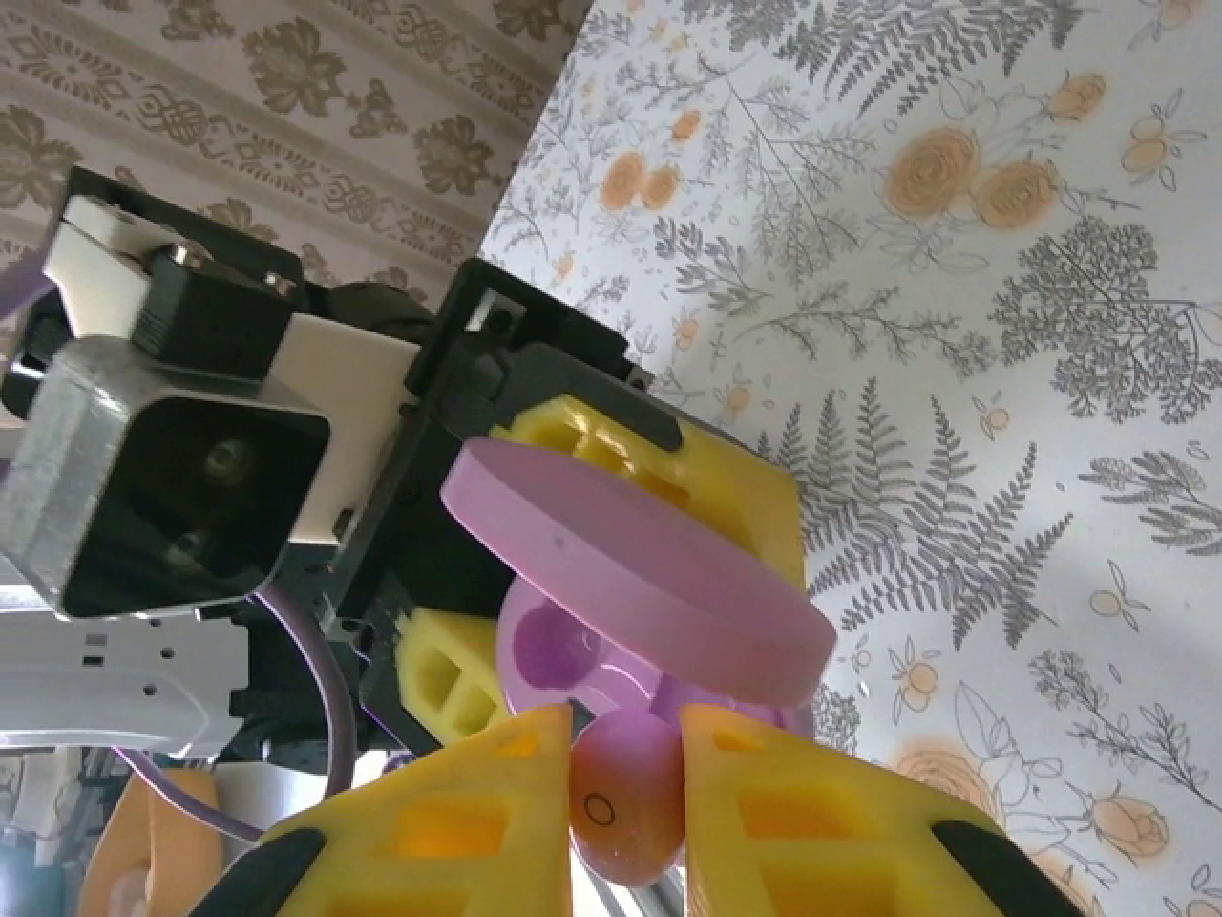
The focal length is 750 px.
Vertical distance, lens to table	28.1 centimetres.
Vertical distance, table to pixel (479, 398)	20.5 centimetres.
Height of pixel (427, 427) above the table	20.7 centimetres.
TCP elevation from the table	21.1 centimetres.
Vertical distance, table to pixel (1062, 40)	0.0 centimetres.
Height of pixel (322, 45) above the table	14.3 centimetres.
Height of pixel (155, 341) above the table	26.0 centimetres.
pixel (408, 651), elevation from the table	20.4 centimetres.
